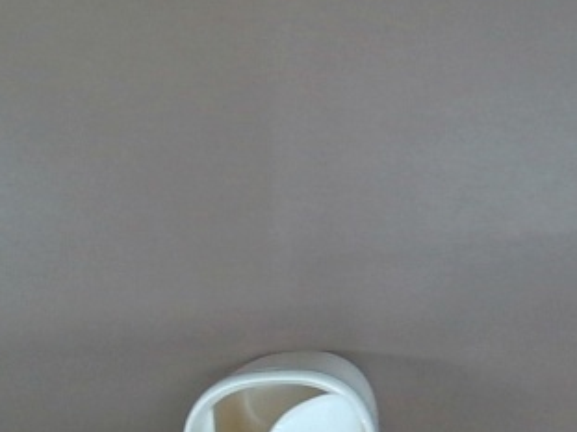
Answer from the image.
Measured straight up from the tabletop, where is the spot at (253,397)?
The spot at (253,397) is 12 cm above the tabletop.
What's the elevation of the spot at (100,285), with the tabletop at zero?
Relative to the tabletop, the height of the spot at (100,285) is 0 cm.
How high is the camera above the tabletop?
The lens's height over the tabletop is 61 cm.
